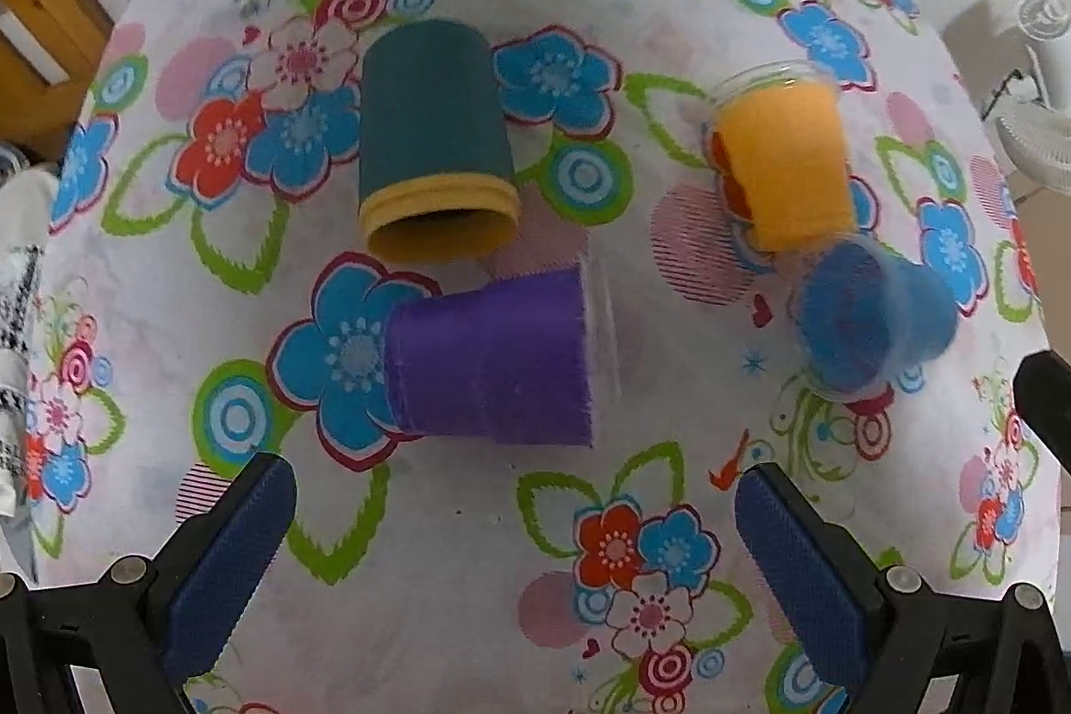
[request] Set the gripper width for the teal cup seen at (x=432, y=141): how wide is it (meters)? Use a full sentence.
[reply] In reality, the teal cup seen at (x=432, y=141) is 0.063 meters wide.
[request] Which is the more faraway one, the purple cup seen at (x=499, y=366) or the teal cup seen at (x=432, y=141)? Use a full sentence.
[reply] Of the purple cup seen at (x=499, y=366) and the teal cup seen at (x=432, y=141), the camera is farther from the teal cup.
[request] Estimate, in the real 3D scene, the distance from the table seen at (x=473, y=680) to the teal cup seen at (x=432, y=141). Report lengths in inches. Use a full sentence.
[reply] distance from the table seen at (x=473, y=680) to the teal cup seen at (x=432, y=141) is roughly 9.2 inches
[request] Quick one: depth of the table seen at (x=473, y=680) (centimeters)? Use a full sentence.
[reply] The table seen at (x=473, y=680) appears at a camera distance of 19.6 centimeters.
